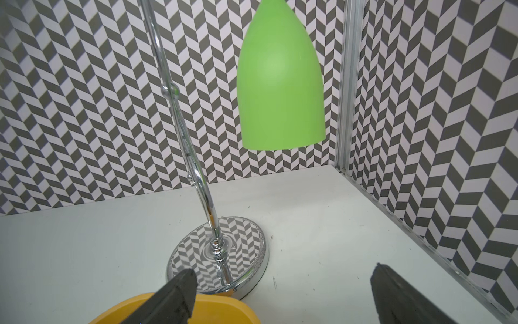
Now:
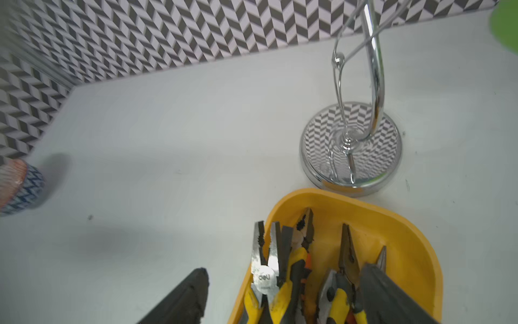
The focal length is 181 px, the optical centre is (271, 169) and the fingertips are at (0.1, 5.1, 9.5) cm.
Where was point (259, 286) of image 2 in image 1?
out of view
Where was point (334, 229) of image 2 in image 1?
out of view
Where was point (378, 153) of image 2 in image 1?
[245, 254]
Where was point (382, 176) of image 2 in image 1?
[249, 273]
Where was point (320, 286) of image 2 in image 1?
out of view
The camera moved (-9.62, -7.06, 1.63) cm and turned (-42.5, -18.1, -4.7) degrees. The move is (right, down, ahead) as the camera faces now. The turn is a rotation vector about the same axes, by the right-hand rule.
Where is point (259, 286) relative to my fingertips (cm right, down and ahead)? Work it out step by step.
In image 1: out of view, so can't triangulate
Depth by eye: about 16.0 cm
Right of the camera: about -1.1 cm
Down from the camera: about 9.7 cm
From the fingertips = (right, down, depth) - fingertips = (-1.1, 9.7, 16.0) - (0.1, 5.1, 9.5) = (-1.2, 4.6, 6.5) cm
Is that point where the fingertips would close? no
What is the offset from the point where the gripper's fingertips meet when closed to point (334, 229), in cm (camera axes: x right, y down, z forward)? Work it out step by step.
In image 1: out of view, so can't triangulate
Depth by eye: about 23.3 cm
Right of the camera: about 8.1 cm
Down from the camera: about 7.3 cm
From the fingertips = (right, down, depth) - fingertips = (8.1, 7.3, 23.3) - (0.1, 5.1, 9.5) = (8.0, 2.2, 13.8) cm
Is that point where the fingertips would close? no
